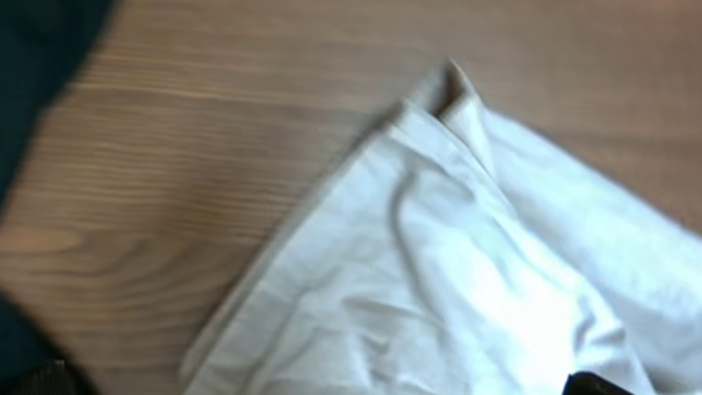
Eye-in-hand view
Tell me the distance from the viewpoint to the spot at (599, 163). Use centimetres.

Depth: 33.6 centimetres.

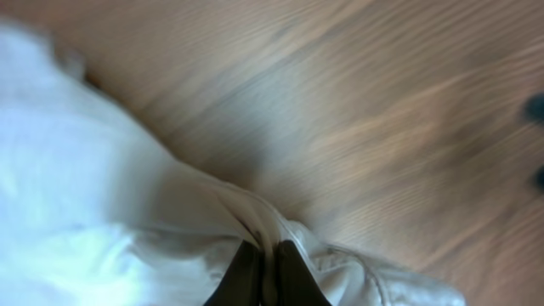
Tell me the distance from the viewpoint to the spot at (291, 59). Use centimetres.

Depth: 27.7 centimetres.

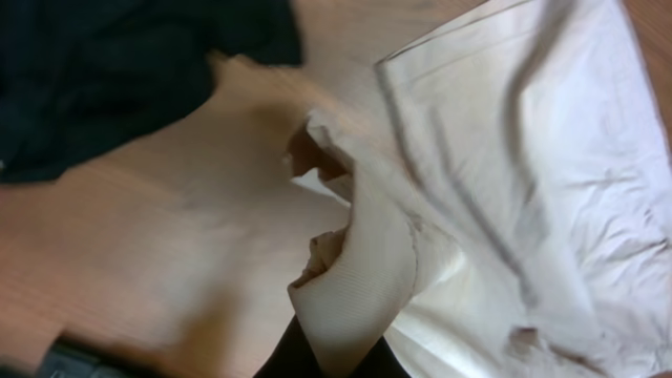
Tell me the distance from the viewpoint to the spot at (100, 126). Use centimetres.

Depth: 30.0 centimetres.

